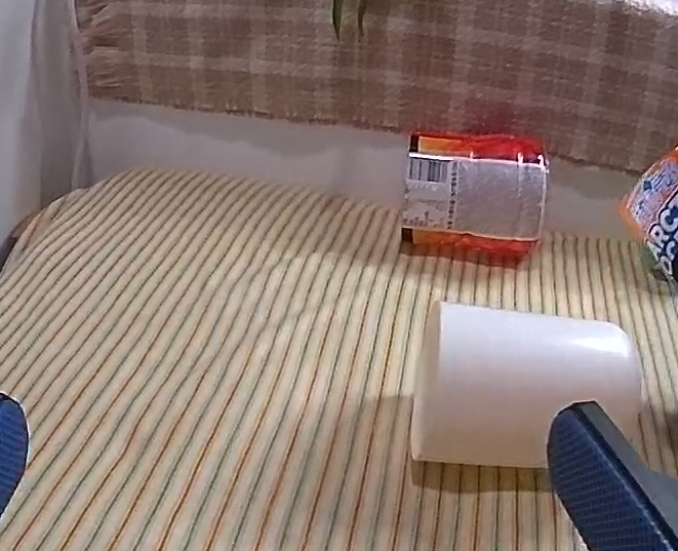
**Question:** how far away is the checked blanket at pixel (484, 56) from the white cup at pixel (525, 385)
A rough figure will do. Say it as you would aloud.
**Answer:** twenty-six centimetres

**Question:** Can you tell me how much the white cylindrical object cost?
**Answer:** No, I can't tell its price.

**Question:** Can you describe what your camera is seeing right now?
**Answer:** I see a striped cloth with a white cylindrical object and a red and orange package lying on it, another colourful package at the right edge, a checked fabric behind them, and parts of my gripper in front.

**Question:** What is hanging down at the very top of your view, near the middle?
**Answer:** Some thin green leaves.

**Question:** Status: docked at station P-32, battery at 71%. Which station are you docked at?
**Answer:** I'm docked at station P-32.

